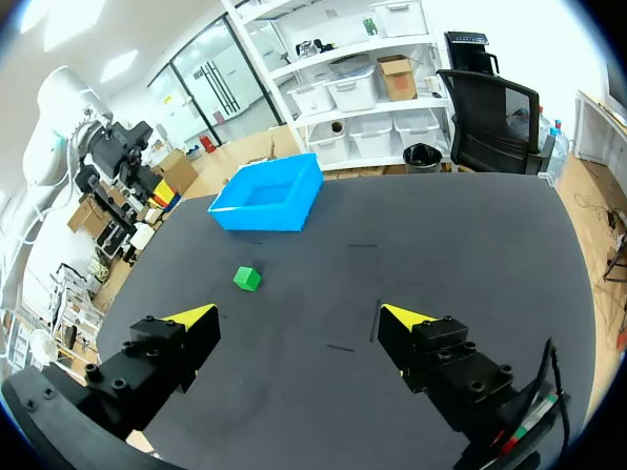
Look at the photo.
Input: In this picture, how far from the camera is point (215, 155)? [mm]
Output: About 3541 mm.
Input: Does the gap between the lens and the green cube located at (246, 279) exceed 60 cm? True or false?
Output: False.
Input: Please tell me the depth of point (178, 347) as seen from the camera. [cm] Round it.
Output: About 7 cm.
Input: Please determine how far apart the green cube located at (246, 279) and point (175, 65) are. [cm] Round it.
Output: About 467 cm.
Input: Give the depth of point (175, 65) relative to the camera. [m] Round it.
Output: About 2.63 m.
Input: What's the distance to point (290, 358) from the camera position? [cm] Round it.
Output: About 26 cm.
